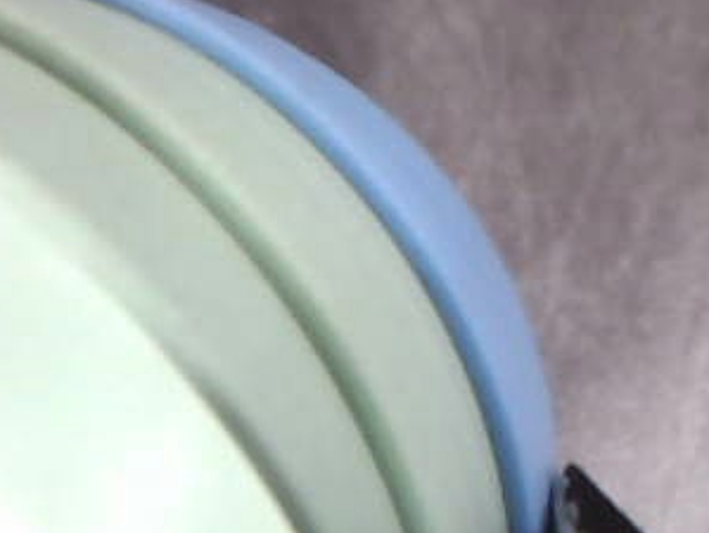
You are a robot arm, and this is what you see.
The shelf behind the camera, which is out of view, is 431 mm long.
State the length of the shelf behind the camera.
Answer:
The shelf behind the camera is 431 mm long.
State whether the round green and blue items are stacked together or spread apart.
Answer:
They are stacked together, one inside the other.
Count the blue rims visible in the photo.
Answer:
One blue rim.
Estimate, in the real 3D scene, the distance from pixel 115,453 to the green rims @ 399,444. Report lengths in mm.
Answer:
79 millimetres.
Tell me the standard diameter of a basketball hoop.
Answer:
A standard basketball hoop is 18 inches (about 46 cm) in diameter.
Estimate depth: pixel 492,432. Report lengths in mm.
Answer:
114 millimetres.
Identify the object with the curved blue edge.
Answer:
It looks like a round blue dish, such as a bowl or plate.
